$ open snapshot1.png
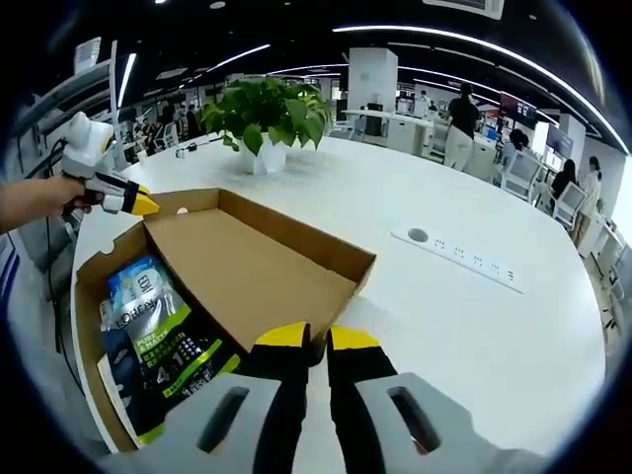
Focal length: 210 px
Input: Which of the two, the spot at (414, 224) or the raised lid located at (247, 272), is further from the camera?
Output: spot at (414, 224)
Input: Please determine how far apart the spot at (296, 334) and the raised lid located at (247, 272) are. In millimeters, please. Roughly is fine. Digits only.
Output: 127
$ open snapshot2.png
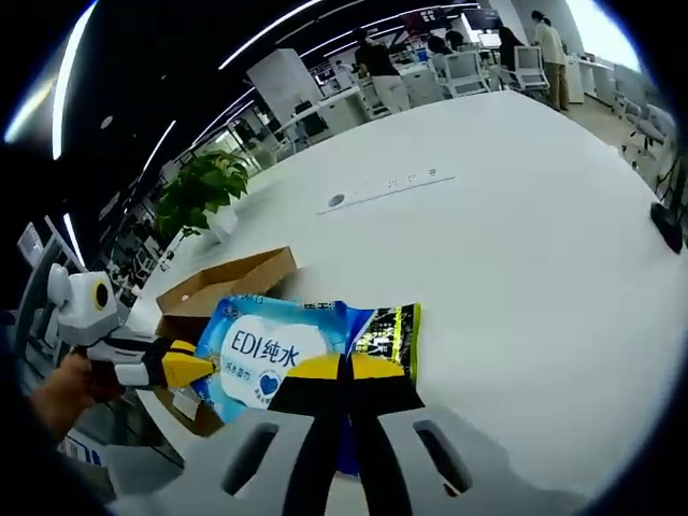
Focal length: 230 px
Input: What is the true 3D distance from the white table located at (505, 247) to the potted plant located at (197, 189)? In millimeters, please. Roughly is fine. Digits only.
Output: 739
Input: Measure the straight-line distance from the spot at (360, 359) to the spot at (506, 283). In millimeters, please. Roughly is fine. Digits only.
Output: 198
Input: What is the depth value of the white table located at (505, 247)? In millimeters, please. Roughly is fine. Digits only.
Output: 227
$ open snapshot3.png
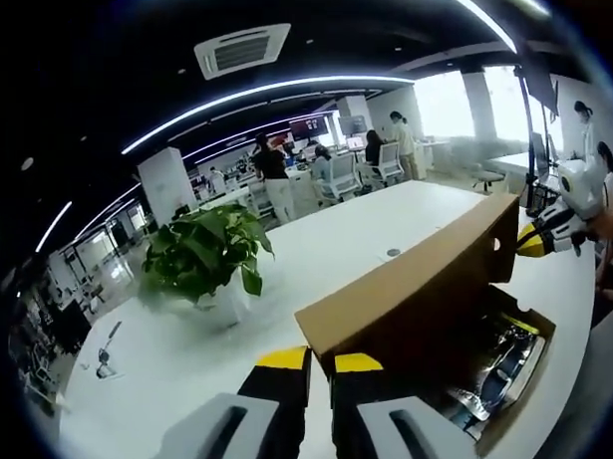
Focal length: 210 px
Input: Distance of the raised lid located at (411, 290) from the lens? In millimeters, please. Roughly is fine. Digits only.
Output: 104
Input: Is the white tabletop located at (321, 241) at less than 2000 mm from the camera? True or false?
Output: true
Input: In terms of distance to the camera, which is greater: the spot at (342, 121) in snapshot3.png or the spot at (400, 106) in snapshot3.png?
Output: spot at (400, 106) in snapshot3.png
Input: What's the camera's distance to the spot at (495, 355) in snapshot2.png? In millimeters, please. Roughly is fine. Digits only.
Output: 163
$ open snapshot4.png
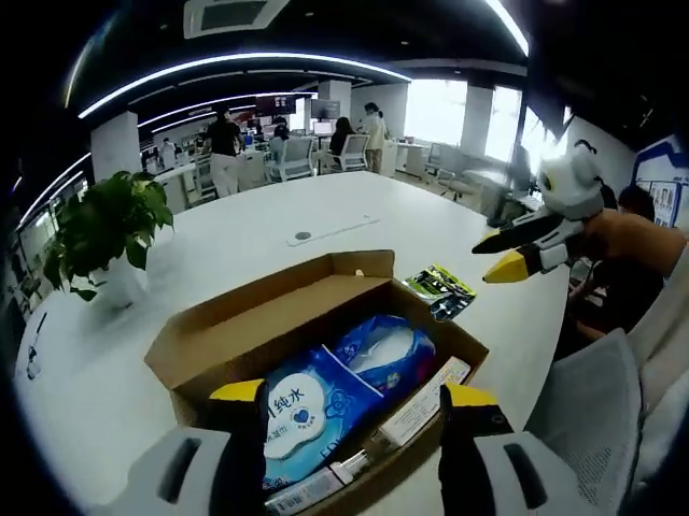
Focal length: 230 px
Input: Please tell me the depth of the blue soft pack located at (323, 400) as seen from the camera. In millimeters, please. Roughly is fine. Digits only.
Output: 205
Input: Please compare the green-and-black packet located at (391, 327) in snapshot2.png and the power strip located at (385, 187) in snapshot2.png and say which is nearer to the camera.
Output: green-and-black packet
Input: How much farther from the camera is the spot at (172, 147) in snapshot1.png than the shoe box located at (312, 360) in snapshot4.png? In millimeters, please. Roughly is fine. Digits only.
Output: 920
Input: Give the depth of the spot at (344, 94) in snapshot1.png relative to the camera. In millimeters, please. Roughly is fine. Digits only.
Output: 4788
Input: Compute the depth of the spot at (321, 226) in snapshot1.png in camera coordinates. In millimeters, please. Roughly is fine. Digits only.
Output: 370
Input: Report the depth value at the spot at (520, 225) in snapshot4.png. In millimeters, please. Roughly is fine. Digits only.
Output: 222
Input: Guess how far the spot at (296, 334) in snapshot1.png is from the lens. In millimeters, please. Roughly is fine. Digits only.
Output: 95
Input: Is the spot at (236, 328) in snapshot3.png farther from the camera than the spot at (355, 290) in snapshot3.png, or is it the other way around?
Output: spot at (236, 328) in snapshot3.png
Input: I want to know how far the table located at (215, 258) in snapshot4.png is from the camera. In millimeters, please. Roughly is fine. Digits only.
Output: 472
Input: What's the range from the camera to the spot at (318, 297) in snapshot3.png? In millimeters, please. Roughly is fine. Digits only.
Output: 496
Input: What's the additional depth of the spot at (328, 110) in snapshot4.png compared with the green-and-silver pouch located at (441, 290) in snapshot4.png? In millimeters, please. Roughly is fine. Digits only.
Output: 2441
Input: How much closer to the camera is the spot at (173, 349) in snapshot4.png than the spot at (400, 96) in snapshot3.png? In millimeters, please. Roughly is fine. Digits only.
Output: 4198
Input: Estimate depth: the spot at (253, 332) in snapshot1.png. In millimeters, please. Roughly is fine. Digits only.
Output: 134
